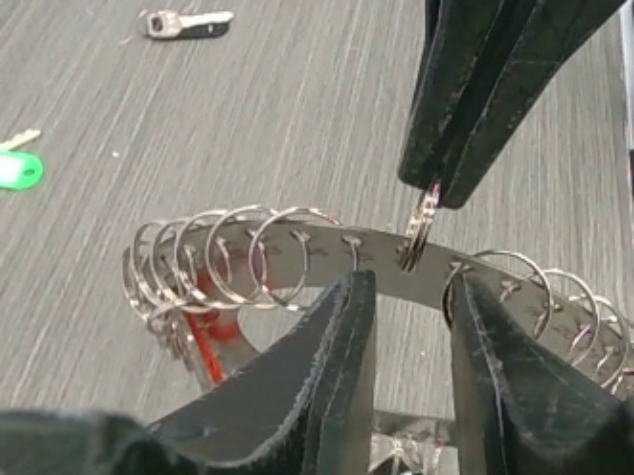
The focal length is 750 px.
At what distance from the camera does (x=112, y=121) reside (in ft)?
1.461

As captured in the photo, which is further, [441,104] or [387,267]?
[387,267]

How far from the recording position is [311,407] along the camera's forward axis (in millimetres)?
84

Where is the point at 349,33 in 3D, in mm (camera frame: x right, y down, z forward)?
(22, -133, 488)

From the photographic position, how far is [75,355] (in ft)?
1.184

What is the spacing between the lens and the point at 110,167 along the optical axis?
0.425 metres

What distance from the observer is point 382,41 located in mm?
484

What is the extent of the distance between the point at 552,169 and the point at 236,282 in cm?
29.3

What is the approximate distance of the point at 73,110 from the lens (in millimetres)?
451

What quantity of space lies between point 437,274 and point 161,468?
0.365ft

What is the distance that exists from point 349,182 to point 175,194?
0.093 meters

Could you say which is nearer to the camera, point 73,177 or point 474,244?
point 474,244

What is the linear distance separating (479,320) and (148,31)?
0.420 m

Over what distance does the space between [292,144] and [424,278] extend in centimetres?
29.0

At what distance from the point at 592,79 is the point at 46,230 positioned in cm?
33.2

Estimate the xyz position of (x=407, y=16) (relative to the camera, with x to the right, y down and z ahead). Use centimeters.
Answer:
(6.1, -15.0, 49.9)

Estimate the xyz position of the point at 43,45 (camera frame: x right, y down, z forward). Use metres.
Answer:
(-0.167, -0.119, 0.484)

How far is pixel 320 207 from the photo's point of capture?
0.406 meters

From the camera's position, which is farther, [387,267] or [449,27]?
[387,267]

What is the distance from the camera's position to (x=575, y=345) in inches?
6.20

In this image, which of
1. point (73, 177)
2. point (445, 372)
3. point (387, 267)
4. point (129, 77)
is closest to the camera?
point (387, 267)

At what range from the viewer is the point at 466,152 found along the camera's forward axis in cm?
12.9

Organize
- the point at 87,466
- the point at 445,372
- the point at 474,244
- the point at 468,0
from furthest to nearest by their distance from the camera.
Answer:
the point at 474,244
the point at 445,372
the point at 468,0
the point at 87,466
